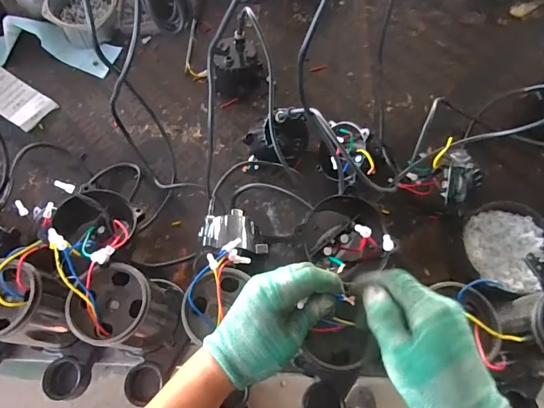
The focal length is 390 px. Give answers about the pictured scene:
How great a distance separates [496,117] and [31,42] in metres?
0.92

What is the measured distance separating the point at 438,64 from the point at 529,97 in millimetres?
168

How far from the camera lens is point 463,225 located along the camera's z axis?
1.990ft

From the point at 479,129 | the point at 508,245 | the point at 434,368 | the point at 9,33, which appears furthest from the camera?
the point at 9,33

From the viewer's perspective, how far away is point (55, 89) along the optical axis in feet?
2.51

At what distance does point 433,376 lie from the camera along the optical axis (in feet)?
0.97

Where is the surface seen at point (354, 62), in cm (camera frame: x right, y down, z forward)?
(16.5, -28.5, 77.5)

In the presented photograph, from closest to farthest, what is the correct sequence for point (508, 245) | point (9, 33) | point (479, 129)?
point (508, 245) → point (479, 129) → point (9, 33)

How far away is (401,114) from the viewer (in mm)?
714

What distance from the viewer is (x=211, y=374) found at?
0.34 metres

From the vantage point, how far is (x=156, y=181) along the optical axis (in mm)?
667

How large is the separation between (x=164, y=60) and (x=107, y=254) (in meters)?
0.48

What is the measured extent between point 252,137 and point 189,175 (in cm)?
14.1

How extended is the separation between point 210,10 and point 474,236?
679 mm

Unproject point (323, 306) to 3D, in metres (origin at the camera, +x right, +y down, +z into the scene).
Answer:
(0.049, 0.097, 0.367)

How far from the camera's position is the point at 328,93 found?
2.333ft

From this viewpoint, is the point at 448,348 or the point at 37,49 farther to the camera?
the point at 37,49

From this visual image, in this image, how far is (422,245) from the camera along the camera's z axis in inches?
24.69

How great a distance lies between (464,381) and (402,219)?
379mm

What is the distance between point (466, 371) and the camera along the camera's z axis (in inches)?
11.56

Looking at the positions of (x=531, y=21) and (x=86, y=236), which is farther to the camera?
(x=531, y=21)

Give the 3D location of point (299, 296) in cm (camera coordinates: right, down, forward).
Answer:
(2.4, 8.4, 35.2)
